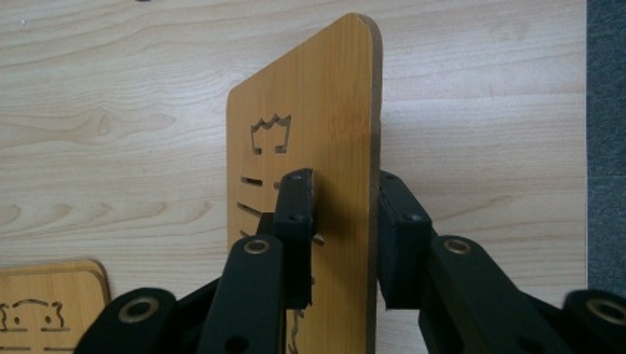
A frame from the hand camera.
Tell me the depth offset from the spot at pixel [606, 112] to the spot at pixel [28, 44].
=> 81 mm.
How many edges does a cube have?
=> Twelve
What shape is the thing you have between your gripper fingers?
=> A flat rectangle with rounded corners
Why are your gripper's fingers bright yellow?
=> They aren't yellow; they're black
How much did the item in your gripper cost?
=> I can't tell its price from a photo
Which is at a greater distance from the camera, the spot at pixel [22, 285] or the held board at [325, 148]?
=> The spot at pixel [22, 285].
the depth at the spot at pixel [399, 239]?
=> 72 mm.
